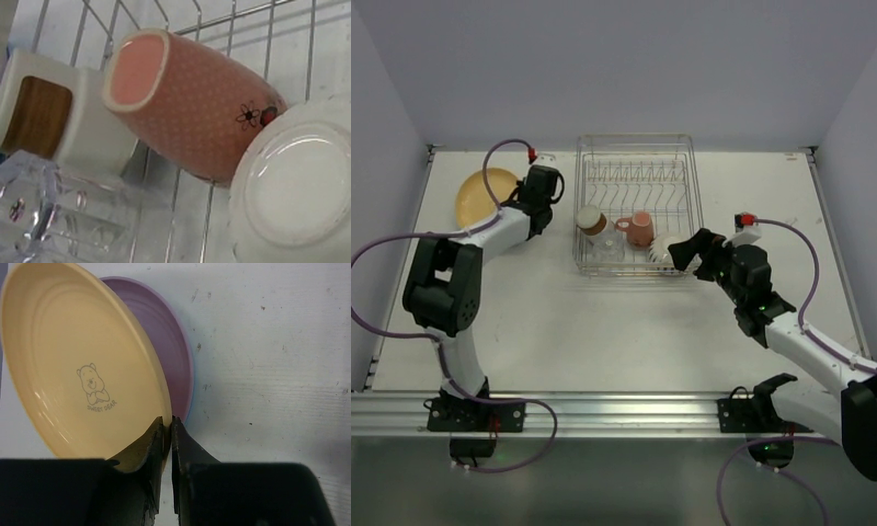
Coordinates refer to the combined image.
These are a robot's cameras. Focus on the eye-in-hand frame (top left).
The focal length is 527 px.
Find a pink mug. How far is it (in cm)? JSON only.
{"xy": [188, 101], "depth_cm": 24.2}
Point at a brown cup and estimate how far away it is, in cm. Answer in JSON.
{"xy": [48, 115], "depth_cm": 31.1}
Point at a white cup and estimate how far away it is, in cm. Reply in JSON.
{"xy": [342, 209], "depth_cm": 20.3}
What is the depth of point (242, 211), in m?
0.233
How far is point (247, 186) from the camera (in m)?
0.233
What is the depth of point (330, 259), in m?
0.205
